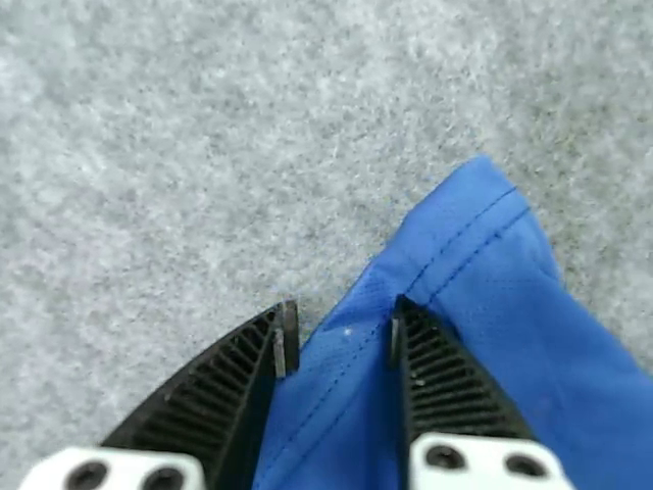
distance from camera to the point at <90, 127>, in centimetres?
Looks like 11.4 centimeters.

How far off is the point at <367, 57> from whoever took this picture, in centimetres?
I'd say 11.6 centimeters.

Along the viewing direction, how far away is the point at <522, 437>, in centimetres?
Around 8.0 centimeters.

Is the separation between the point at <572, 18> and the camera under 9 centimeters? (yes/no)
no

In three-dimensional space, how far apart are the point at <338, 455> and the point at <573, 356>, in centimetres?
Looks like 6.4 centimeters.

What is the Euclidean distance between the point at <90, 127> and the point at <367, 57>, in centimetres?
About 7.1 centimeters apart.

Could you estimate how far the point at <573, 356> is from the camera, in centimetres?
Approximately 11.7 centimeters.

